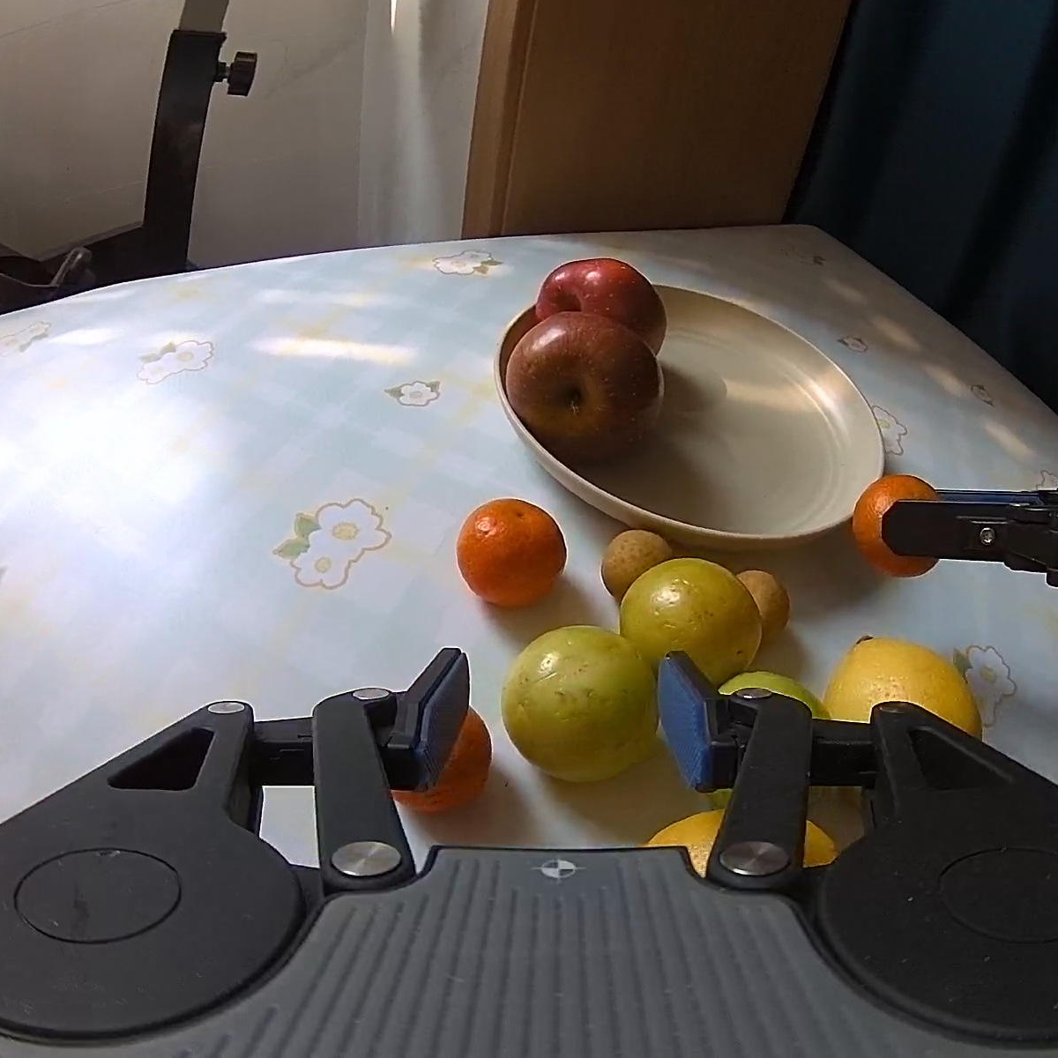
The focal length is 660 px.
**Question:** Cropping away the upper part of the picture bit by bit, which of the green-yellow round fruit @ (579, 693) or the apple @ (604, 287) is the last to remain?
**Answer:** The green-yellow round fruit

**Question:** A time-of-flight sensor at the camera times light round trips. Which gives the longer round trip: the apple or the green-yellow round fruit @ (579, 693)?
**Answer:** The apple

**Question:** If the green-yellow round fruit @ (579, 693) and the apple were towed in a line straight toward the camera, would the green-yellow round fruit @ (579, 693) be in front?
**Answer:** Yes

**Question:** Which of the apple or the green-yellow round fruit @ (579, 693) would a wiper moving downward from the image's top border reach sooner?
**Answer:** The apple

**Question:** Moving sideways at a steady speed, the cream plate @ (765, 450) would exit the picture slowest by heading which way, right or left?
**Answer:** Left

